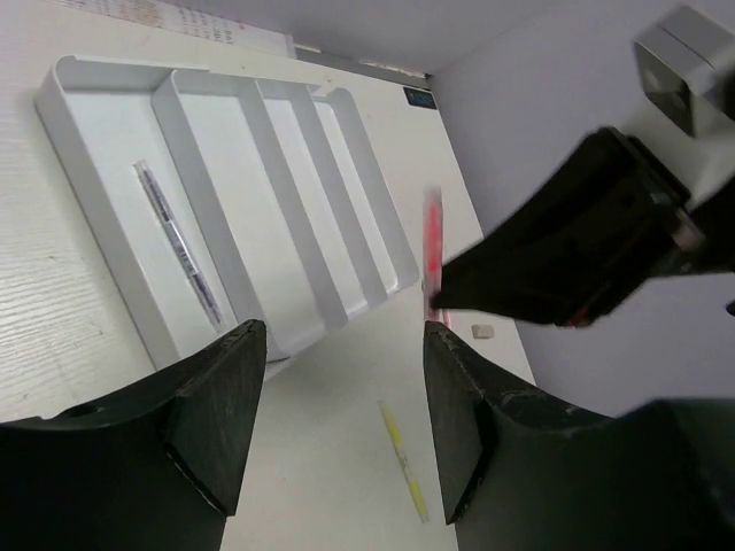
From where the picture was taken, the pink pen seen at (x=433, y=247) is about 23.8 cm away.
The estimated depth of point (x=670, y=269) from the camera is 25.0 cm.
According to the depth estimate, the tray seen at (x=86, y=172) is 31.1 cm from the camera.
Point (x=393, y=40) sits 69.2 cm from the camera.
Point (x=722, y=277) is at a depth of 72.3 cm.
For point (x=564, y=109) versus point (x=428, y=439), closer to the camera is point (x=428, y=439).
